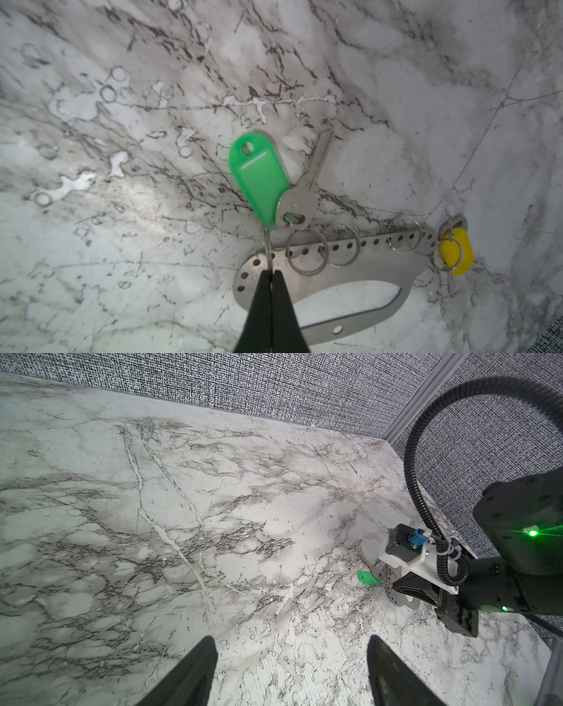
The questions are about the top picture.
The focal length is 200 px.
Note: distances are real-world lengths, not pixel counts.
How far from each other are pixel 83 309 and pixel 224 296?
2.56 inches

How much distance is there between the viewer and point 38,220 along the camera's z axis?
0.079 m

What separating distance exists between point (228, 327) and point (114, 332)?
0.058 m

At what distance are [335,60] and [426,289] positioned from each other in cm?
18.6

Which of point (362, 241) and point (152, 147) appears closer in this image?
point (152, 147)

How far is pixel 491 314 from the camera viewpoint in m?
0.207

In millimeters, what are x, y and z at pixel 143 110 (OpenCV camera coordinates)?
(-52, -22, 79)

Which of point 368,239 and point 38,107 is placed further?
point 368,239

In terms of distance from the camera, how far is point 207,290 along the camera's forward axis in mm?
108

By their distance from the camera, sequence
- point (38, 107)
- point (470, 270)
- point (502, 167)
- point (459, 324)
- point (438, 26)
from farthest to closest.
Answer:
point (459, 324) > point (470, 270) > point (502, 167) > point (438, 26) > point (38, 107)

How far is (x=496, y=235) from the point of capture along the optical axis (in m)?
0.170

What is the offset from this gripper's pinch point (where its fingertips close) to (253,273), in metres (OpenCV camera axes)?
(-0.010, 0.005, 0.018)

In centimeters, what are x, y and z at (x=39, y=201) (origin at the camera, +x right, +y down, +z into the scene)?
(-9.2, 1.2, 7.8)

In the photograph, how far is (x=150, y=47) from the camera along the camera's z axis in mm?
74

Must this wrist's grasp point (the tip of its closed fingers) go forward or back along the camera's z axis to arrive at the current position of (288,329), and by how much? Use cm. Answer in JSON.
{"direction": "back", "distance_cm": 3.3}

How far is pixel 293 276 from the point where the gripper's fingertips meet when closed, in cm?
3.1

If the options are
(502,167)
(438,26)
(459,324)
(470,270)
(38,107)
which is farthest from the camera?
(459,324)

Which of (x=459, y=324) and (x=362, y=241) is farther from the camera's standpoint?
(x=459, y=324)

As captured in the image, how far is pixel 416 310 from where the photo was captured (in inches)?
6.62

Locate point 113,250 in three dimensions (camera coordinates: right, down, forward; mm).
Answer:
(-73, 35, 90)

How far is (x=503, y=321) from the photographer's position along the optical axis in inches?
8.60

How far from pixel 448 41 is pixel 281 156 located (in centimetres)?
11.0

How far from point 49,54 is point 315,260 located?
147mm

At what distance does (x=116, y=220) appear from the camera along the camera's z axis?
0.286 ft

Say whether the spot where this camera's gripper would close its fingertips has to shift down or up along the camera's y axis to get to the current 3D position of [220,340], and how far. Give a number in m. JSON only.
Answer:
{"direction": "down", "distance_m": 0.047}

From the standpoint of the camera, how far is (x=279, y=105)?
0.304 ft
